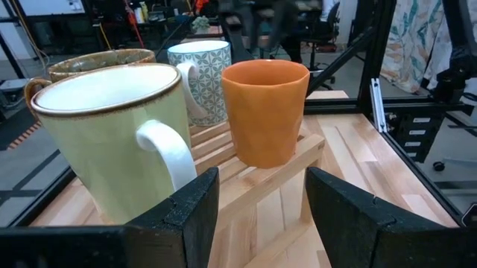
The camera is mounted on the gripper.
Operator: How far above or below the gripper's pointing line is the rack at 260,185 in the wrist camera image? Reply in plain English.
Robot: The rack at 260,185 is 7.8 cm down.
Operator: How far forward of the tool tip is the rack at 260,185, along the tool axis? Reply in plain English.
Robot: Estimated 12.1 cm.
